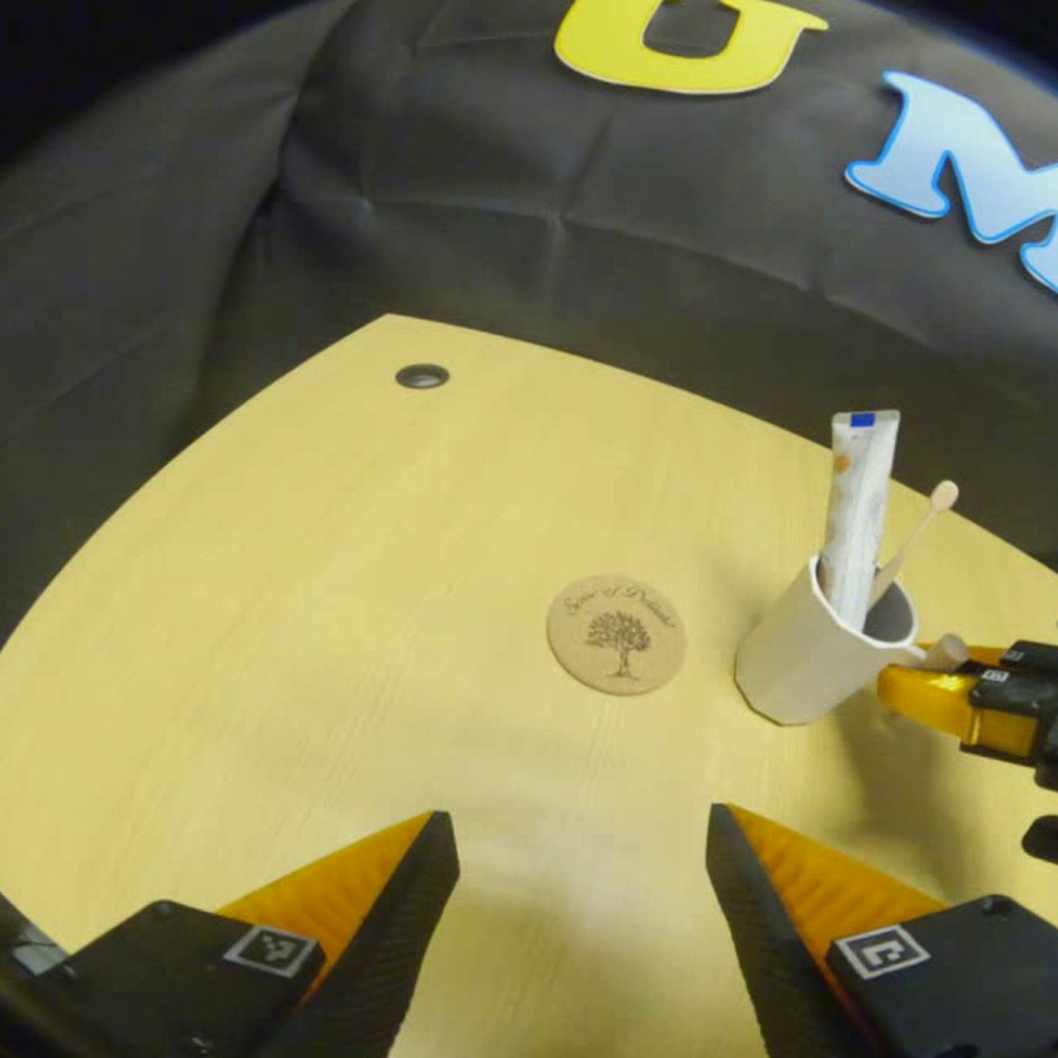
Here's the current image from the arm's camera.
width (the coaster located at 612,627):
0.09m
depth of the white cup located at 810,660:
0.29m
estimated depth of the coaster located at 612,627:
0.35m
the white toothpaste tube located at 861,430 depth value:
0.23m
